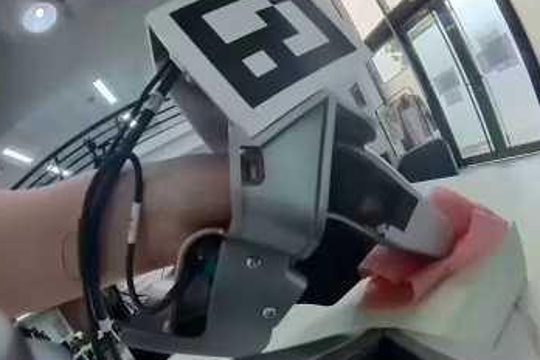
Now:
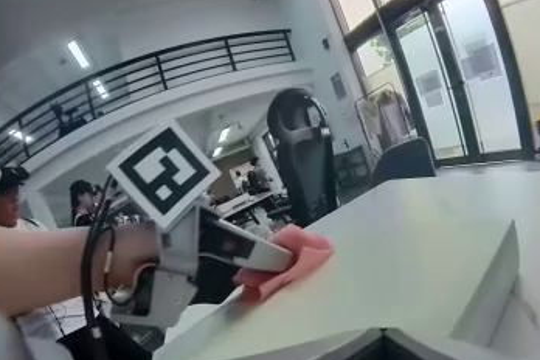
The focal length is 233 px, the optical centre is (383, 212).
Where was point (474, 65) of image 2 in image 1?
[489, 58]
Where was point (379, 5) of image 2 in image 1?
[387, 11]
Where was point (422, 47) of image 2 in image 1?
[435, 46]
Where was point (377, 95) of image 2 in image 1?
[396, 100]
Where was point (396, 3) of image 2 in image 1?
[403, 7]
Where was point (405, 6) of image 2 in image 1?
[413, 8]
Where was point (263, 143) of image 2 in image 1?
hidden
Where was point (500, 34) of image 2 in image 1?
[511, 23]
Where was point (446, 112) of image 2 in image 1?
[467, 109]
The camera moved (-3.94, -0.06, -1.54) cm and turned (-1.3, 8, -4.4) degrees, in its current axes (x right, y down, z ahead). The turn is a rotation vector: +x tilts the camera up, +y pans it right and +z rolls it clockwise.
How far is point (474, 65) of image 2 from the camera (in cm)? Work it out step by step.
In image 1: (489, 58)
Lens distortion: too large to triangulate
Depth by eye ≈ 247.7 cm
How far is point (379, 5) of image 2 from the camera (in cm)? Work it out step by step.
In image 1: (387, 11)
Lens distortion: too large to triangulate
Depth by eye ≈ 271.9 cm
